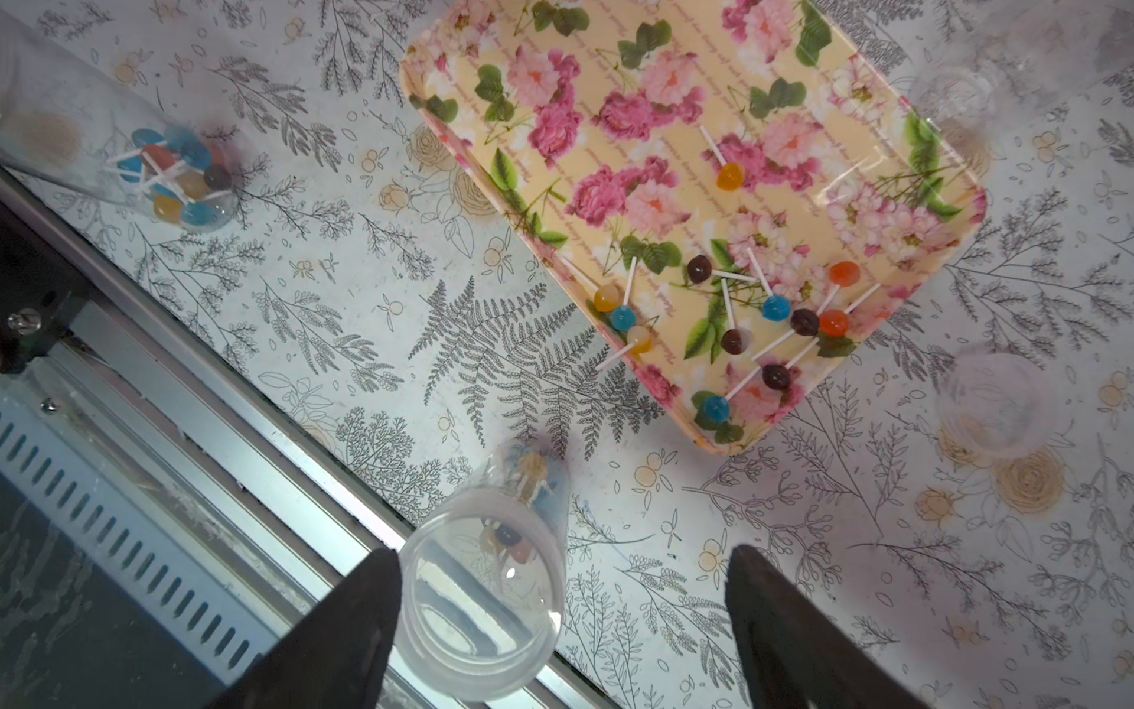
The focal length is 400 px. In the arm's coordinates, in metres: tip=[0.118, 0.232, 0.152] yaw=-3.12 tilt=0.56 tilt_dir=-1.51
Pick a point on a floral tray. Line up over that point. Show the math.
Floral tray: at (569, 97)
Spot straight below the gripper: (568, 464)
Offset right in the image ≈ 0.000 m
Offset up in the image ≈ 0.211 m
Image right, in the arm's axes = (cos(yaw), sin(yaw)) = (cos(-3.12), sin(-3.12)) = (-1.000, -0.022)
Image up, in the arm's axes = (-sin(yaw), cos(yaw)) = (0.022, -1.000)
Move = offset right * image right + offset up * image up = 0.000 * (-1.000, -0.022) + 0.211 * (0.022, -1.000) = (0.005, -0.211) m
Goal = tip + move = (0.118, 0.232) + (0.005, -0.211) = (0.123, 0.021) m
Distance to move = sqrt(0.005^2 + (-0.211)^2) = 0.211 m
Already lined up (within 0.02 m)? 0.211 >= 0.02, so no
